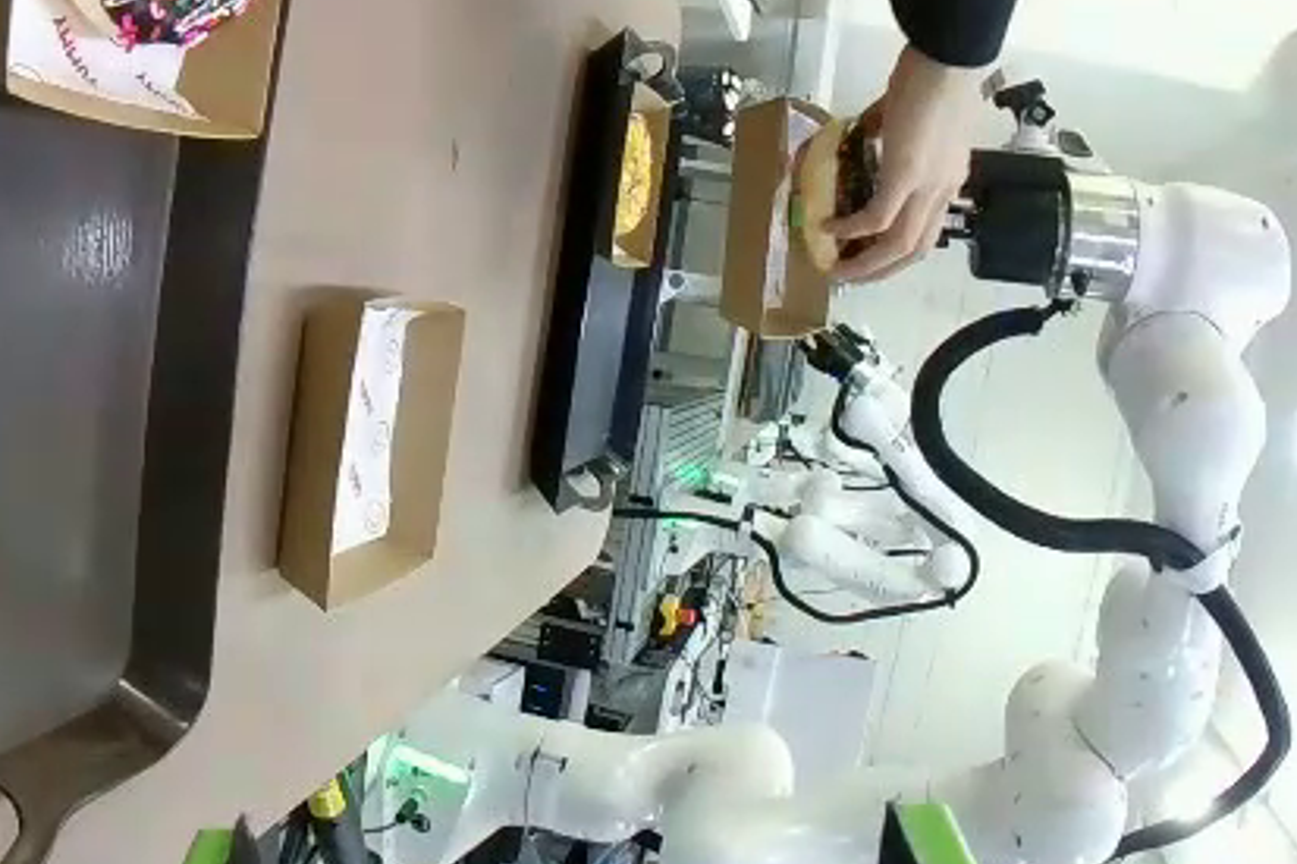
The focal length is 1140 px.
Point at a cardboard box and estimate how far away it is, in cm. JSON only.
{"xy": [774, 287], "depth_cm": 64.7}
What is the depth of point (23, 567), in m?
0.338
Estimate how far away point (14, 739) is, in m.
0.347
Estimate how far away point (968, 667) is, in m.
4.234
